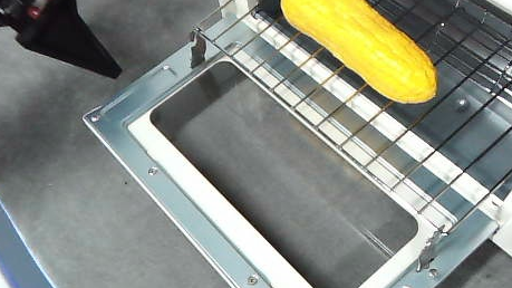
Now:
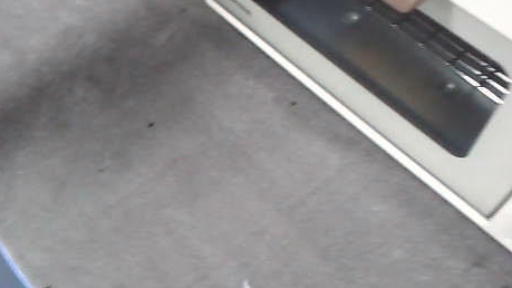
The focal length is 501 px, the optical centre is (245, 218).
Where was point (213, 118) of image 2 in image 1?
[233, 134]
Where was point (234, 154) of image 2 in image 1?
[253, 168]
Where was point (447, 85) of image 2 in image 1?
[459, 101]
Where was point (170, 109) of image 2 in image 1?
[192, 126]
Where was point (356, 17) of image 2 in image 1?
hidden
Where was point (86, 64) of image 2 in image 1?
[113, 83]
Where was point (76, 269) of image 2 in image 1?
[102, 276]
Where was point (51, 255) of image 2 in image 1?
[79, 262]
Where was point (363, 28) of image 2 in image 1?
hidden
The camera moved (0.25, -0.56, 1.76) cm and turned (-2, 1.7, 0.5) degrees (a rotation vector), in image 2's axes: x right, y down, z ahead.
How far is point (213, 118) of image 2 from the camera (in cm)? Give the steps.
In image 1: (233, 134)
Lens distortion: small
Corrected for the turn = (233, 134) rotated by (2, -1.7, -0.5) degrees = (217, 116)
Shift in x = 217 − 213 = 4 px, too small to triangulate
Depth by eye ≈ 42.7 cm
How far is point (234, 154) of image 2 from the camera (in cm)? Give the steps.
In image 1: (253, 168)
Lens distortion: small
Corrected for the turn = (253, 168) rotated by (2, -1.7, -0.5) degrees = (238, 150)
Shift in x = 238 − 234 = 4 px, too small to triangulate
Depth by eye ≈ 41.2 cm
